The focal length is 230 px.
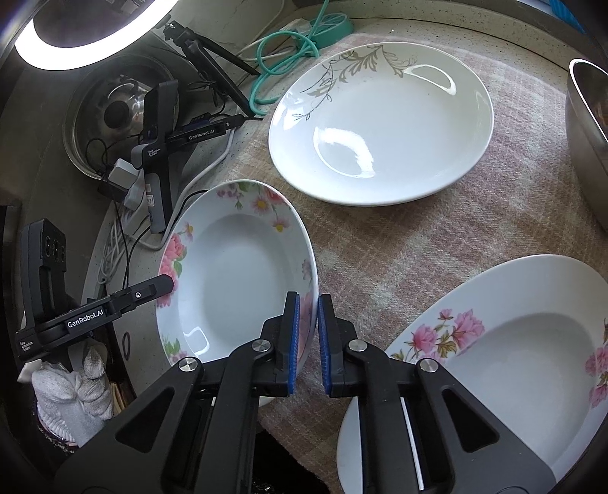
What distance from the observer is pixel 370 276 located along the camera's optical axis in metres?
0.143

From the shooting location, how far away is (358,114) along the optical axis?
0.595 ft

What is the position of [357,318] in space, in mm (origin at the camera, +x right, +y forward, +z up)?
(33, 139, -49)

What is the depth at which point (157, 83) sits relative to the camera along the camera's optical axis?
0.383 m

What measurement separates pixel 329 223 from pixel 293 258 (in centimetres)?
3.9

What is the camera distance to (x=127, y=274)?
377mm

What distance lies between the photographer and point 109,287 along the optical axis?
43.1 cm

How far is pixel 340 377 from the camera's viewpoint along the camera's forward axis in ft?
0.218

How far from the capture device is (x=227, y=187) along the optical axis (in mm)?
183

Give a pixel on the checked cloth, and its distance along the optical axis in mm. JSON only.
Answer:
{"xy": [380, 243], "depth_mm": 146}

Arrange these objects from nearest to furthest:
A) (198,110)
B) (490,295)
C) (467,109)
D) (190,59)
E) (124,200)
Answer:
(490,295) < (467,109) < (190,59) < (124,200) < (198,110)

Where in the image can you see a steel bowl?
[587, 125]

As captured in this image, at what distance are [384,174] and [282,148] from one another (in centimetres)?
8.3

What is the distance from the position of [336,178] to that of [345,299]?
0.085 meters

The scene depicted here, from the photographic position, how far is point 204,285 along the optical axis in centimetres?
20.4

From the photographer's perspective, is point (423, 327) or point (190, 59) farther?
point (190, 59)

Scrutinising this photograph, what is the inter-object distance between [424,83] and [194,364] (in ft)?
0.819

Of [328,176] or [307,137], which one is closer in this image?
[328,176]

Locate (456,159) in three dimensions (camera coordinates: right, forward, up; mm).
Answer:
(94, 118, 50)
